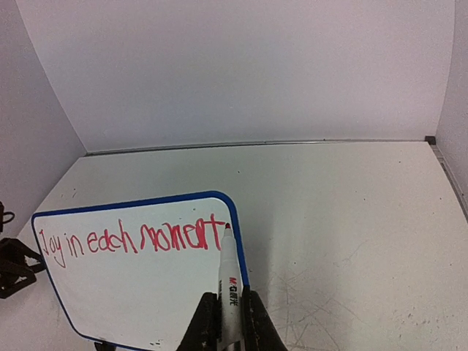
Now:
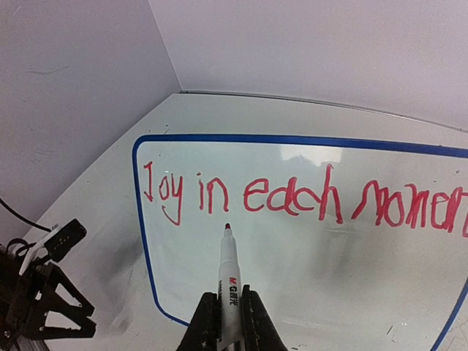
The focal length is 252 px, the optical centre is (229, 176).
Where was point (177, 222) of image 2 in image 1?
[64, 266]
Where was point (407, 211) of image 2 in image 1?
[171, 239]
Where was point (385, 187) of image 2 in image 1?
[152, 227]
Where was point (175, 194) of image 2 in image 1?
[58, 248]
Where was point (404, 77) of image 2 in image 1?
[256, 111]
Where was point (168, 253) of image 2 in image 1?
[66, 287]
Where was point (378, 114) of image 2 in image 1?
[239, 147]
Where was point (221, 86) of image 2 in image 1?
[116, 145]
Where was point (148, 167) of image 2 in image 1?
[41, 233]
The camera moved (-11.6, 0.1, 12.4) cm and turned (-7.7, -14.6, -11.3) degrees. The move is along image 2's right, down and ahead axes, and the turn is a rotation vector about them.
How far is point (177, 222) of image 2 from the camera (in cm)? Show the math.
Same point in image 1: (64, 266)
Lens distortion: too large to triangulate
Estimated depth: about 21.7 cm
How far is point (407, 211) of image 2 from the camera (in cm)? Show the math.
Same point in image 1: (171, 239)
Lens distortion: too large to triangulate
Estimated depth: about 13.4 cm
